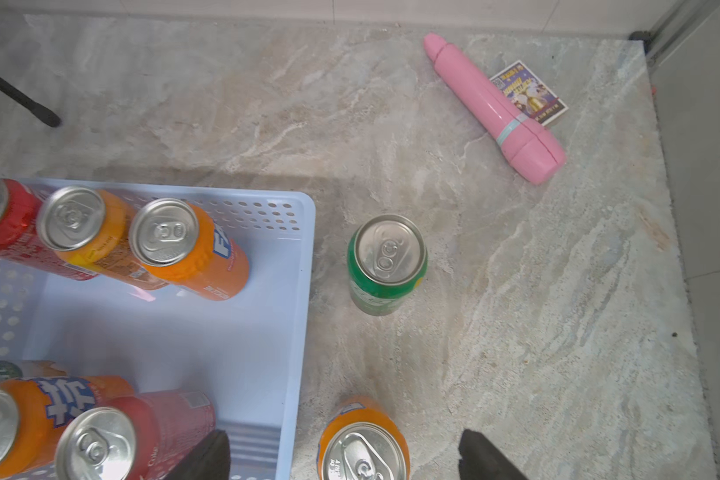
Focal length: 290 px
> Still short of the orange can at (183, 247) after the jaws advance 90 mm straight ahead? Return JSON.
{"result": true}
> Still short of the green aluminium soda can at (386, 247) after the jaws advance 210 mm straight ahead? Return JSON.
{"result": false}
> Do I correct left or right to get aligned with the green aluminium soda can at (386, 247)? Return JSON.
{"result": "right"}
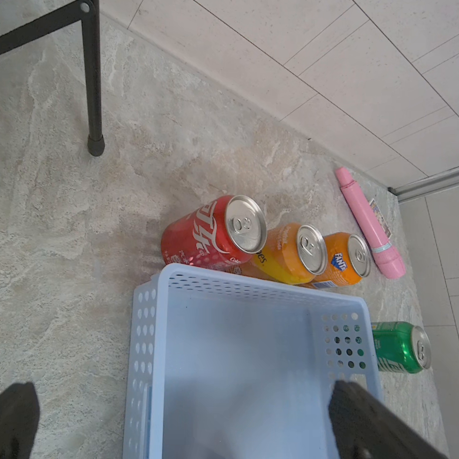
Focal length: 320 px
> Still short of the green can at (402, 341) after the jaws advance 600 mm straight ahead? Return JSON.
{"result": false}
> Still short of the light-blue perforated plastic basket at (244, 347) after the jaws advance 500 mm straight ahead? Return JSON.
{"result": false}
> Do I correct left or right to get aligned with the light-blue perforated plastic basket? Return JSON.
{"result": "right"}
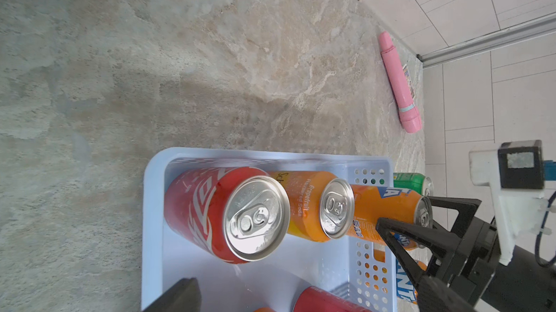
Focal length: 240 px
> Still short of the red Coca-Cola can at (226, 207) after the jaws advance 40 mm straight ahead? Return JSON.
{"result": true}
> Still short of the green can at (415, 181) after the jaws advance 100 mm straight ahead? Return JSON.
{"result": true}
> Do I correct left or right to get aligned with the red Coca-Cola can at (226, 207)? Return JSON.
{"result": "left"}
